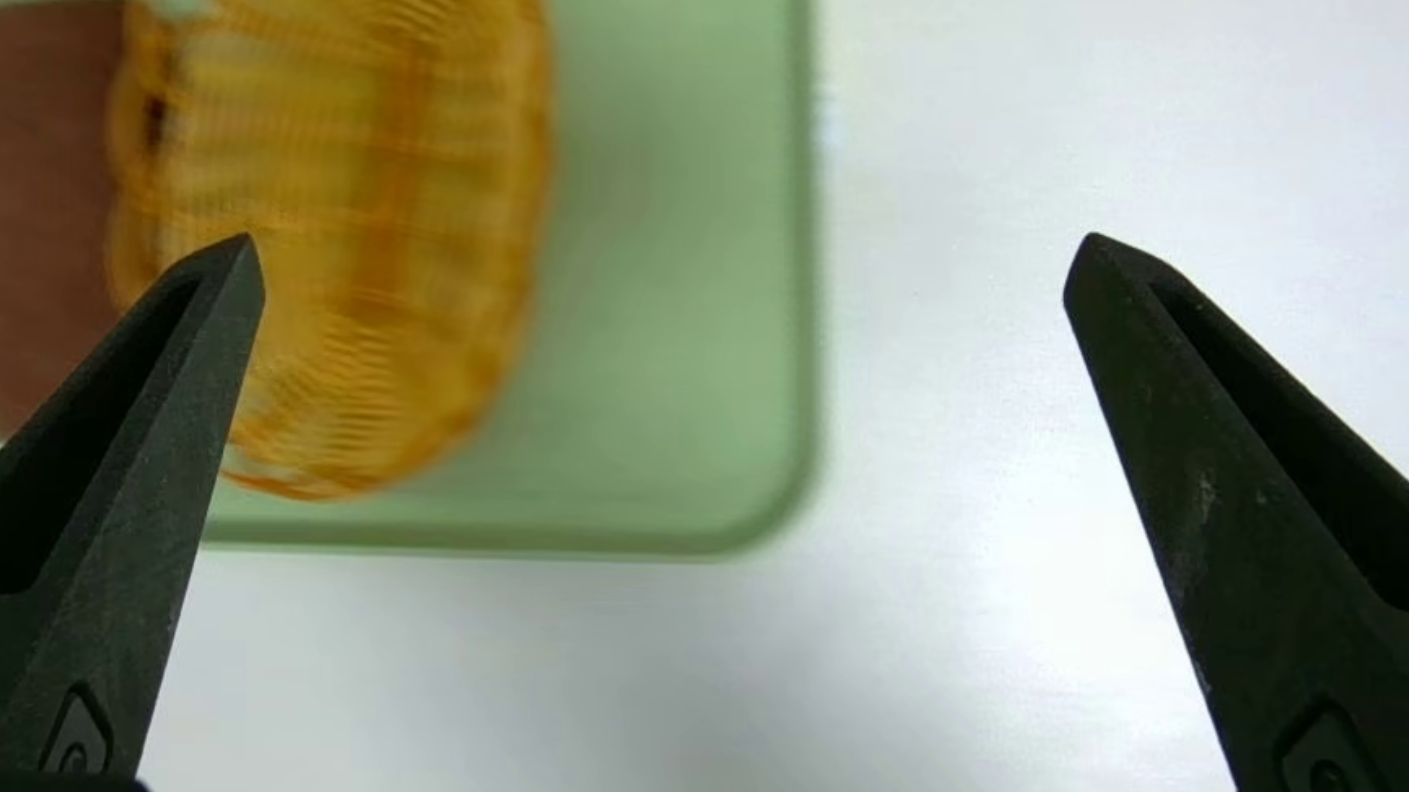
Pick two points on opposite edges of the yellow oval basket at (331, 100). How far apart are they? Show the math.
Real size ~ 12.3 cm
Edge pixels: (111, 154), (549, 154)
Size in pixels = 549 - 111 = 438 px
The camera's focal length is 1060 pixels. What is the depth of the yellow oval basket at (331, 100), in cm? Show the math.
Depth = focal length * real size / size in pixels = 1060 * 12.3 / 438 = 29.8 cm
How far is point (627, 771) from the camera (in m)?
0.32
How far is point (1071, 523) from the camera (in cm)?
29.6
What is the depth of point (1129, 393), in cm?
10.5
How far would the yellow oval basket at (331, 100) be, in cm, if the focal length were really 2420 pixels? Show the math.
Depth = focal length * real size / size in pixels = 2420 * 12.3 / 438 = 68.0 cm
